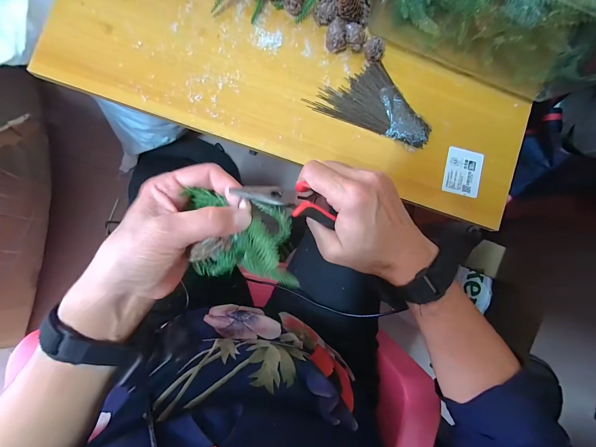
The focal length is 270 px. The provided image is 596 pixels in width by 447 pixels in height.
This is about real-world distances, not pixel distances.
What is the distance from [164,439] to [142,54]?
0.39m

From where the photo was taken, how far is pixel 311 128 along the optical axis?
13.05 inches

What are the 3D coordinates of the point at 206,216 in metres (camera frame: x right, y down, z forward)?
(-0.060, -0.005, 0.179)

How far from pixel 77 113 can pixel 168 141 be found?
323mm

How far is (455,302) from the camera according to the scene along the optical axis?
0.23 metres

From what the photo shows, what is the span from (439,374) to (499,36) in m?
0.35

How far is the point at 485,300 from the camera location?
0.56 m

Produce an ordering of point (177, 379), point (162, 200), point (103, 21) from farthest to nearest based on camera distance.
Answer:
point (103, 21)
point (177, 379)
point (162, 200)

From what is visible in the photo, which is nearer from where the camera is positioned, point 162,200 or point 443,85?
point 162,200

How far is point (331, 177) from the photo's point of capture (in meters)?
0.21

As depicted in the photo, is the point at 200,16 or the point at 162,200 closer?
the point at 162,200

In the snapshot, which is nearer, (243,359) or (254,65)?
(243,359)

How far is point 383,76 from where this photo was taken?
1.098ft

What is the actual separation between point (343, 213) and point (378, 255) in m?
0.04

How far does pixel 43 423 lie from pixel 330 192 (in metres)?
0.28

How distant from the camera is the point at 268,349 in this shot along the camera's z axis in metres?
0.28

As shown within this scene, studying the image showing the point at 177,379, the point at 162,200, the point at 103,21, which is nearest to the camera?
the point at 162,200

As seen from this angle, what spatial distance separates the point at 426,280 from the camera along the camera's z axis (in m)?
0.21

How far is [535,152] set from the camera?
0.51m

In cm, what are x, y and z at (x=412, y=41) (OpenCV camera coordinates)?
(14.5, -22.9, 33.8)

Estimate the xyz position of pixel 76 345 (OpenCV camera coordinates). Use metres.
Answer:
(-0.153, 0.084, 0.187)

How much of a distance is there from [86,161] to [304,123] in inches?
34.40

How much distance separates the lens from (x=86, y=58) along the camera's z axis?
1.009 feet
